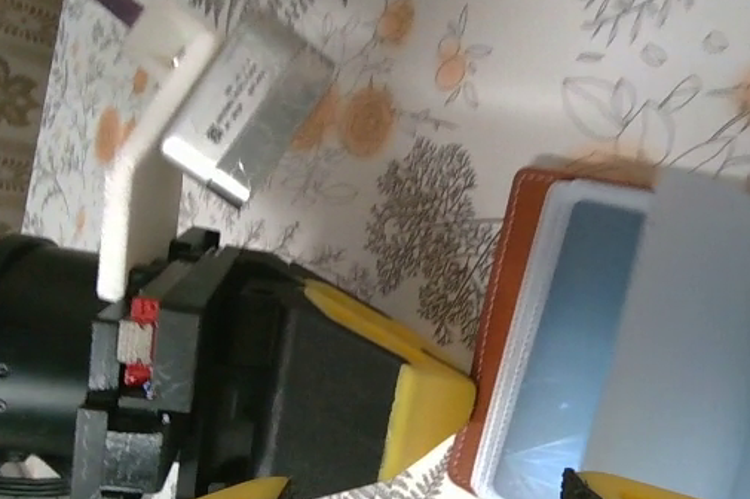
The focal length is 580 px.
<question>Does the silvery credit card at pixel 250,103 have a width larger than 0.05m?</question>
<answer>no</answer>
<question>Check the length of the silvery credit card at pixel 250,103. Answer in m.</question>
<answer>~0.041m</answer>
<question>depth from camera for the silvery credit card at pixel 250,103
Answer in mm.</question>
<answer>~132mm</answer>
